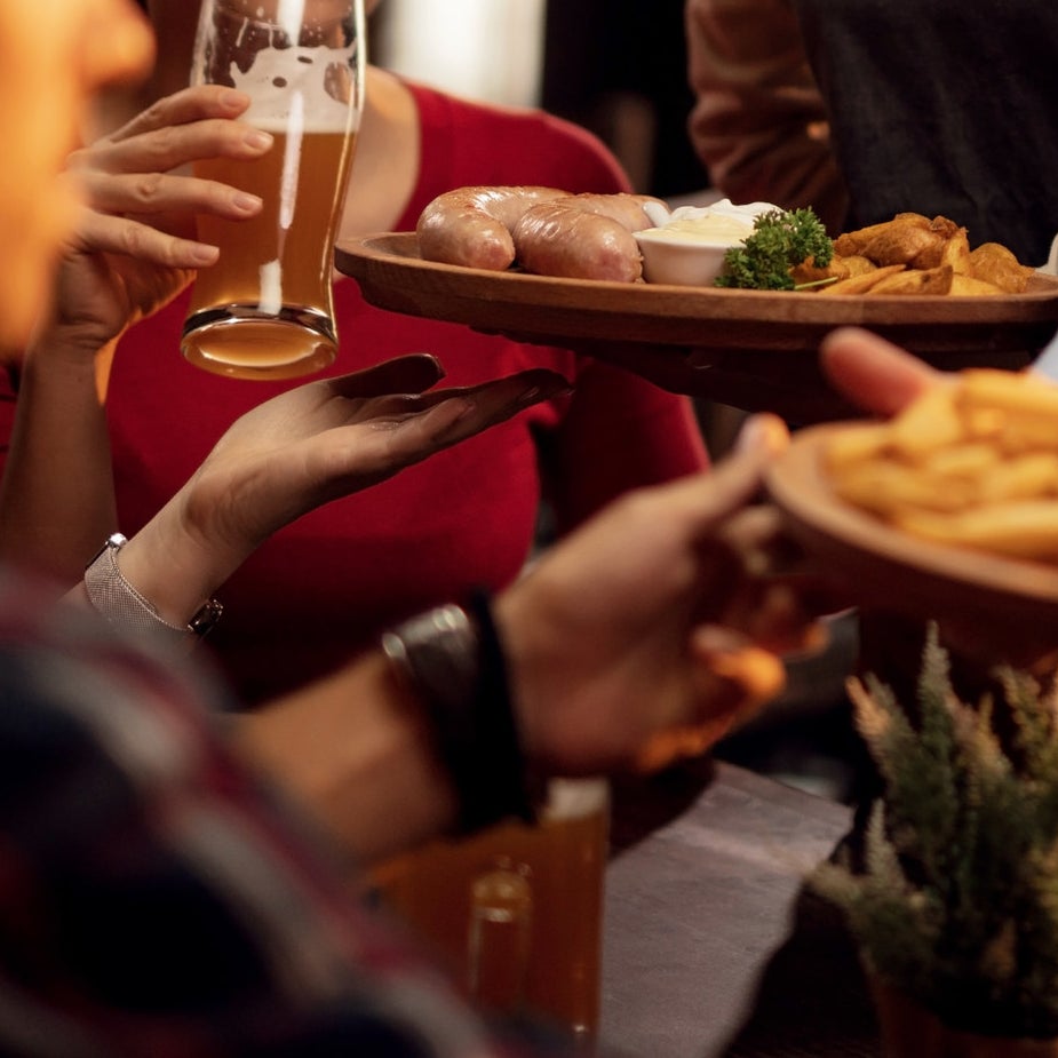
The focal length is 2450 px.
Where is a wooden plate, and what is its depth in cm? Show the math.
Location: (706, 323)
Edge pixels: (363, 293), (1037, 348)
Size in the image = √((1037 − 363)² + (348 − 293)²) = 676 px
True size ≈ 28.7 cm
Depth = focal length × true size ÷ size in the image = 2450 × 28.7 ÷ 676 = 104.0 cm
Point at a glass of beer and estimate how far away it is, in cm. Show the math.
Location: (517, 907)
Edge pixels: (527, 1018), (551, 782)
Size in the image = √((551 − 527)² + (1018 − 782)²) = 237 px
True size ≈ 10.1 cm
Depth = focal length × true size ÷ size in the image = 2450 × 10.1 ÷ 237 = 104.4 cm
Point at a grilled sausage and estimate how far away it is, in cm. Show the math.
Location: (477, 224)
Edge pixels: (420, 246), (564, 192)
Size in the image = √((564 − 420)² + (246 − 192)²) = 154 px
True size ≈ 7.1 cm
Depth = focal length × true size ÷ size in the image = 2450 × 7.1 ÷ 154 = 113.0 cm
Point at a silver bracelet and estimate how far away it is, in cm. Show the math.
Location: (138, 605)
Edge pixels: (86, 570), (200, 638)
Size in the image = √((200 − 86)² + (638 − 570)²) = 133 px
True size ≈ 6.5 cm
Depth = focal length × true size ÷ size in the image = 2450 × 6.5 ÷ 133 = 119.7 cm
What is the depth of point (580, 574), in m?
0.872
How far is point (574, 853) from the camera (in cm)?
105.8
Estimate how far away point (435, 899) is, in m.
1.048
